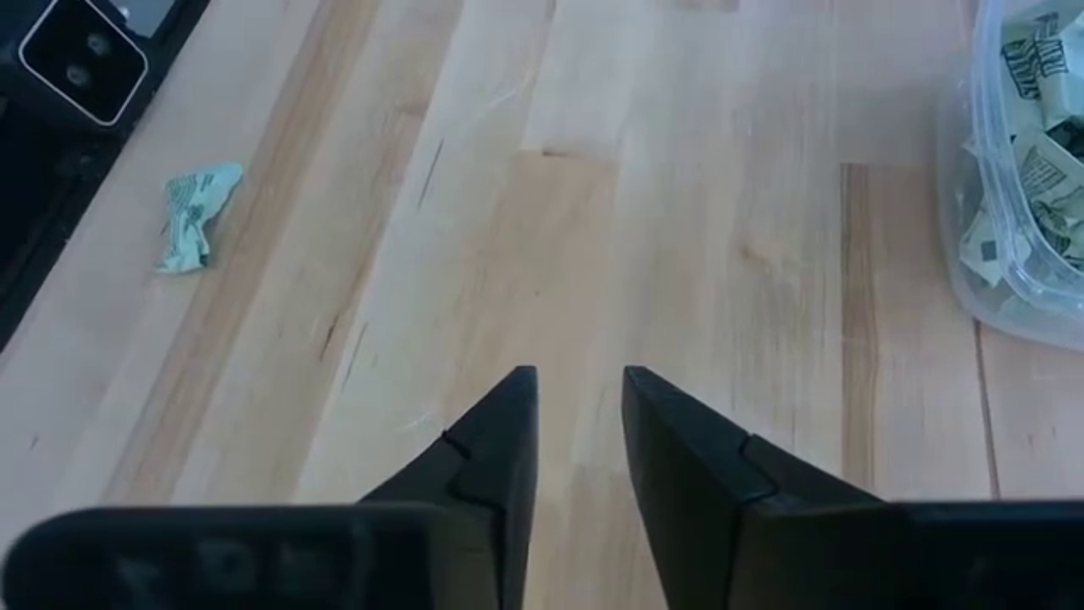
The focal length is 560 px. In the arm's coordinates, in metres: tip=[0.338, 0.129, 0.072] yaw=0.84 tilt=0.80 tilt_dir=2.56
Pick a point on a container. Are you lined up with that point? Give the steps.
Container: at (1034, 305)
Going straight down, the gripper lands at: (607, 460)
Offset right in the image ≈ 0.126 m
Offset up in the image ≈ 0.038 m
Image right, in the arm's axes = (cos(yaw), sin(yaw)) = (cos(0.84), sin(0.84)) = (0.667, 0.745)
Image up, in the arm's axes = (-sin(yaw), cos(yaw)) = (-0.745, 0.667)
Move = offset right × image right + offset up × image up = 0.126 × (0.667, 0.745) + 0.038 × (-0.745, 0.667) = (0.056, 0.119) m
Target = tip + move = (0.338, 0.129) + (0.056, 0.119) = (0.394, 0.248) m
Length of the move = √(0.056² + 0.119²) = 0.132 m
Lined up (within 0.02 m)? 0.132 ≥ 0.02, so no
